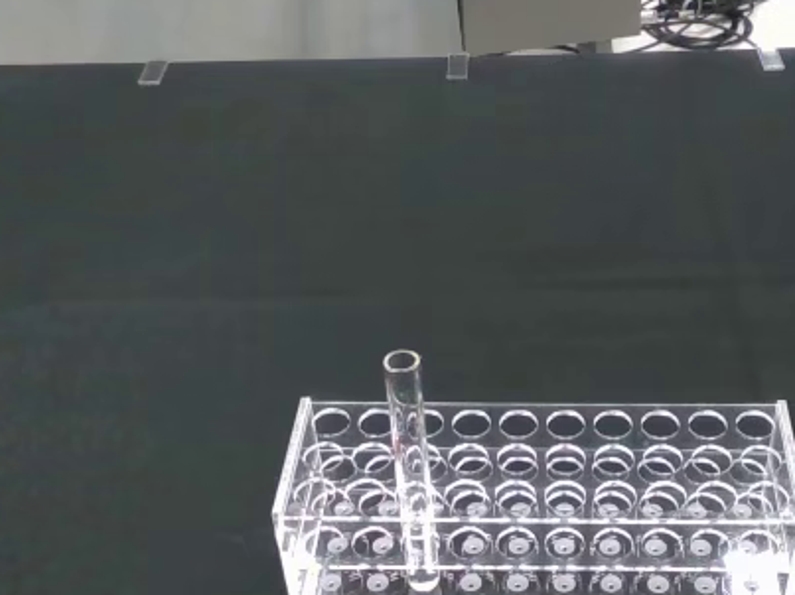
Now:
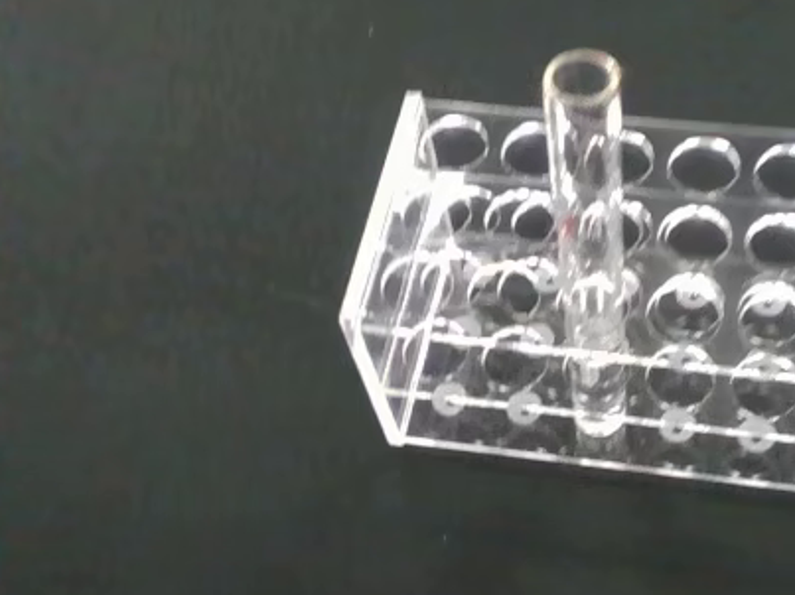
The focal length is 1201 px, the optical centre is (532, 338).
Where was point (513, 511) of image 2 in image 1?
out of view
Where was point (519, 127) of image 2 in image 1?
[368, 410]
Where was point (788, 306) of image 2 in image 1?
[527, 502]
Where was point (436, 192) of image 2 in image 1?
[322, 448]
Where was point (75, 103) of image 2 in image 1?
[68, 436]
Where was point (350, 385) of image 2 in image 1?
[265, 582]
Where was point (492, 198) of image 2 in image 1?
[354, 449]
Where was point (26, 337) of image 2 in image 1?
[46, 576]
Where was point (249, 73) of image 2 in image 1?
[185, 410]
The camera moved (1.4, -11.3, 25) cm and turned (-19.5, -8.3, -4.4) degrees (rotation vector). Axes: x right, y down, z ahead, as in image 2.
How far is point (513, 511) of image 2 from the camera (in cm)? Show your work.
Match in image 1: out of view, so can't triangulate
Depth by eye ~ 36.2 cm
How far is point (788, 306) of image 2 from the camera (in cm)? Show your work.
Match in image 1: (527, 502)
Lens distortion: small
With the camera's turn undone = (527, 502) rotated by (19.5, 8.3, 4.4) degrees = (708, 94)
Shift in y = 94 - 306 = -212 px
Pixels from centre = 94 - 338 = -244 px
Depth = (focal length * move down - pixels from centre * move ahead) / shift = (1201 * (-11.3) - (-244) * 25) / (-212) = (-13571.3 - (-6100)) / (-212) = -7471.3 / (-212) = 35.2 cm
